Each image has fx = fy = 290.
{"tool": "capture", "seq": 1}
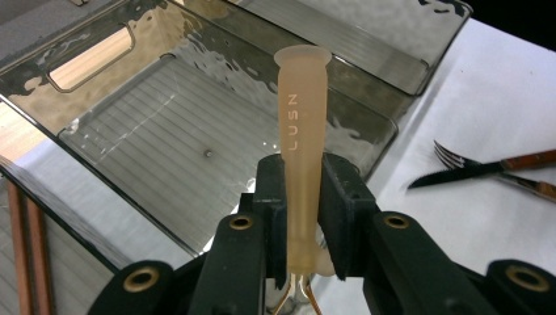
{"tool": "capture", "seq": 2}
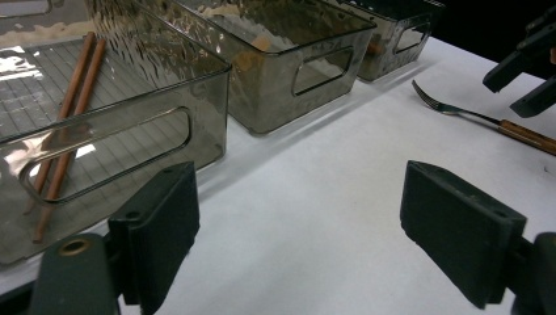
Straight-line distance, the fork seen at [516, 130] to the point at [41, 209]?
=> 40.9 cm
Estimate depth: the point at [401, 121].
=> 30.4 cm
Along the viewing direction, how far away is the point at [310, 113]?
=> 28.9 cm
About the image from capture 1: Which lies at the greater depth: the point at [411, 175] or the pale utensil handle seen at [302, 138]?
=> The point at [411, 175]
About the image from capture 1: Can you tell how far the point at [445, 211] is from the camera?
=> 25.8 cm
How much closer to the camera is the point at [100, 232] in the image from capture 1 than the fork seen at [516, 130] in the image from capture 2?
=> 7.3 cm
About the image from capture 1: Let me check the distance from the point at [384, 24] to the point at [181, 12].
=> 23.8 cm
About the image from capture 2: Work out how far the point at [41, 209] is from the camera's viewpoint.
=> 13.8 cm
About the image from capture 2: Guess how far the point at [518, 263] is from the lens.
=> 6.2 cm
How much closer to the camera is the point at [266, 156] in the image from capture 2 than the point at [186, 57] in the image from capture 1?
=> 8.5 cm
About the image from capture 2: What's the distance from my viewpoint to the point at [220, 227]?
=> 18.2 cm
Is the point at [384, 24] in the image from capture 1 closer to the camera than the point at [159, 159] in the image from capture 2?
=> No
